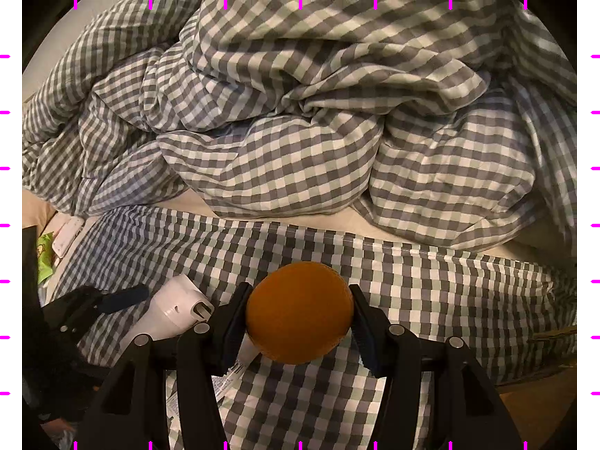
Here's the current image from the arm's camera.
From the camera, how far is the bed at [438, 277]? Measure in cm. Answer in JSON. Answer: {"answer_cm": 16.2}
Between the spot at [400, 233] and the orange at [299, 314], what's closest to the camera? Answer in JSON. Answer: {"answer": "orange at [299, 314]"}
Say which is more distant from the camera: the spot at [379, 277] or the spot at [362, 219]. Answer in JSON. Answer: {"answer": "spot at [362, 219]"}
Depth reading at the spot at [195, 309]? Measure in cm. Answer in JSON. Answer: {"answer_cm": 15.1}
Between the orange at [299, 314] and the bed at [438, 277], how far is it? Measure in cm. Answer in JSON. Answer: {"answer_cm": 14.6}
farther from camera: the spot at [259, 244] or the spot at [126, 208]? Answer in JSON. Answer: {"answer": "spot at [126, 208]"}
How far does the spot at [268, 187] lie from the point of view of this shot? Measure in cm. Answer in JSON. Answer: {"answer_cm": 20.4}
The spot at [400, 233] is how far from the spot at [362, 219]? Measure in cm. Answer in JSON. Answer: {"answer_cm": 4.6}
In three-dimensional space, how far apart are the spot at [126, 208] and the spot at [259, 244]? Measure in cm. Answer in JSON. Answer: {"answer_cm": 25.8}
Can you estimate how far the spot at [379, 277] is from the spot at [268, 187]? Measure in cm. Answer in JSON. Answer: {"answer_cm": 13.2}
